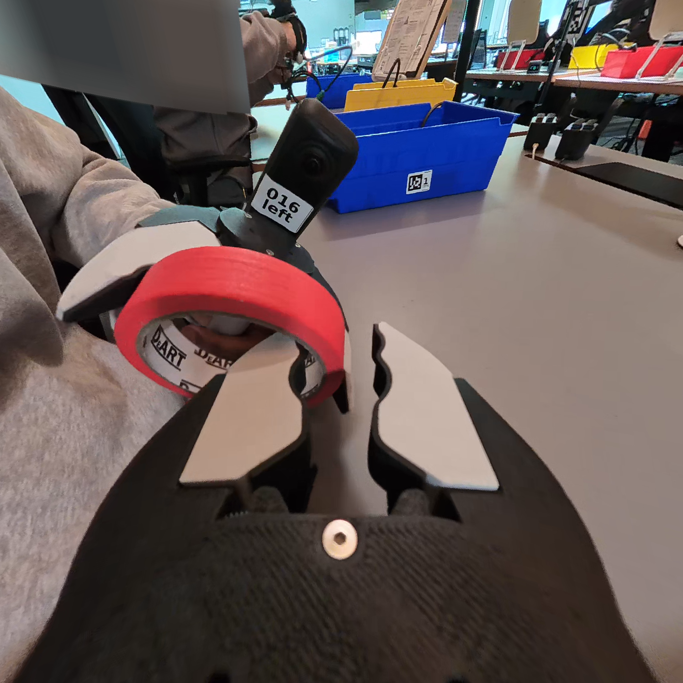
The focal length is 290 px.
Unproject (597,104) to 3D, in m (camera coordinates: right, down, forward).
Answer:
(1.392, -1.289, 1.561)

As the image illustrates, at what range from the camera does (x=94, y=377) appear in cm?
23.5

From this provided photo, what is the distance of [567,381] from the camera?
0.704 feet

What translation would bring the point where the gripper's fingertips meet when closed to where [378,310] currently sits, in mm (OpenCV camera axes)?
(38, -24, 141)

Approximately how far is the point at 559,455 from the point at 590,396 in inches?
2.33

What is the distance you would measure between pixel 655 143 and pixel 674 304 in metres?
2.343

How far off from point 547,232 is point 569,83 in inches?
83.15

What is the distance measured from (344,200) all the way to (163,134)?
770 millimetres

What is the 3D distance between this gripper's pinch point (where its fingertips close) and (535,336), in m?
0.198

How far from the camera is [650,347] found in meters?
0.232

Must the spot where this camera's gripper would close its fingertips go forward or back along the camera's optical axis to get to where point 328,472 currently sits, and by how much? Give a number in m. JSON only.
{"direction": "forward", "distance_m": 0.033}

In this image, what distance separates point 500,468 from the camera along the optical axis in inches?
2.65

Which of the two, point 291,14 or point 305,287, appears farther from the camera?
point 291,14

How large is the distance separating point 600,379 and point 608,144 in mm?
3145

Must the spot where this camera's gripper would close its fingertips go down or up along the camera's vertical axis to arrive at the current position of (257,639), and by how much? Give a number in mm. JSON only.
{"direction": "down", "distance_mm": 48}

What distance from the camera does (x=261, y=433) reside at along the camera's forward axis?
74mm

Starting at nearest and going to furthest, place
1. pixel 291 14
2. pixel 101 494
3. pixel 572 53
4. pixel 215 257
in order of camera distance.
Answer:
1. pixel 215 257
2. pixel 101 494
3. pixel 291 14
4. pixel 572 53

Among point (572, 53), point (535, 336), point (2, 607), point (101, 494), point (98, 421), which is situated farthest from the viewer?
point (572, 53)

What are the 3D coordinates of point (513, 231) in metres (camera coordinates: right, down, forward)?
(0.231, -0.149, 0.386)

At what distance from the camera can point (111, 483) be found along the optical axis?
19.2cm

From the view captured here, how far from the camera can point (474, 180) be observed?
1.548ft

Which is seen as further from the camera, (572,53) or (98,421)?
(572,53)

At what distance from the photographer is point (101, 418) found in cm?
21.6

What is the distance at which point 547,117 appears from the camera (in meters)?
0.609

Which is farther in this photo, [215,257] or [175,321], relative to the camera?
[175,321]

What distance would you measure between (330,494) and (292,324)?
11.8cm

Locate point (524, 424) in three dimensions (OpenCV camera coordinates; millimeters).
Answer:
(123, 56, 193)
